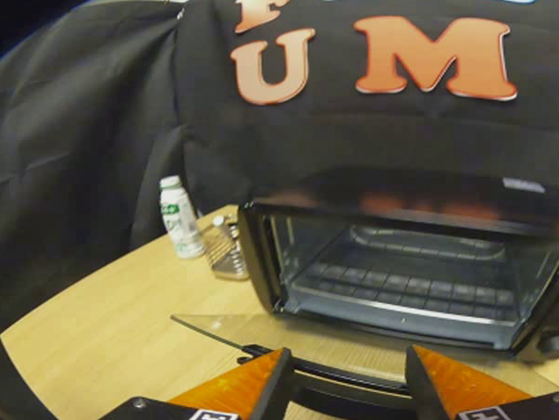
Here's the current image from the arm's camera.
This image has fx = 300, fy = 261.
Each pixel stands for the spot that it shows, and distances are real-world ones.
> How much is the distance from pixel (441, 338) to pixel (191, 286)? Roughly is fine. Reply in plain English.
393 millimetres
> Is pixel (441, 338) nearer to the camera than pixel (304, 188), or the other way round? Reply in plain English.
Pixel (441, 338).
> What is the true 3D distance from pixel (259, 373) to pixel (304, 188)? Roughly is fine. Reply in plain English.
The distance is about 244 millimetres.
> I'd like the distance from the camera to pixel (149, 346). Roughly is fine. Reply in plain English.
Looks like 357 millimetres.
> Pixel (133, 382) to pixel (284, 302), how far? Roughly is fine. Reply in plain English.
About 235 millimetres apart.
